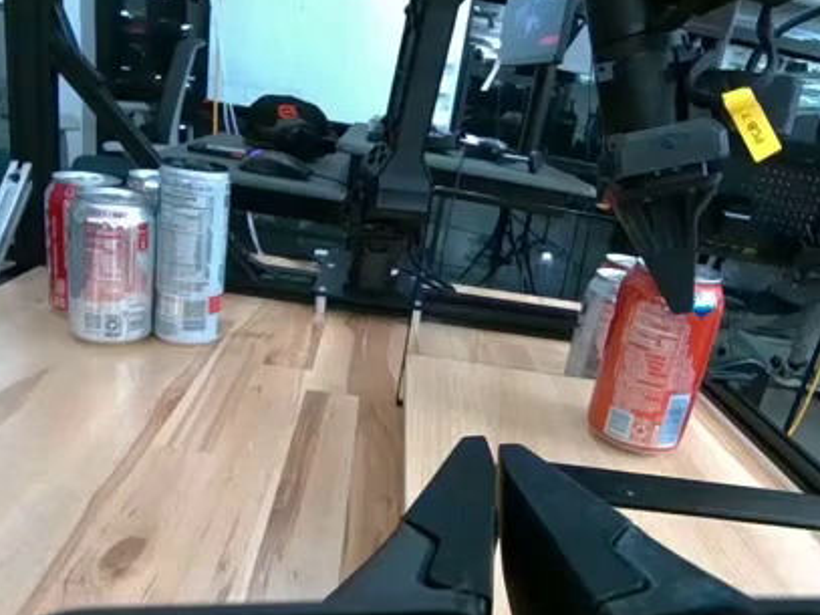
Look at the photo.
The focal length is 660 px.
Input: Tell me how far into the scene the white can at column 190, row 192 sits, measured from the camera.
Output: 20.8 in
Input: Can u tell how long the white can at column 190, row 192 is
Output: 6.0 in
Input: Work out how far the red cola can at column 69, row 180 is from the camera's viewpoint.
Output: 21.7 in
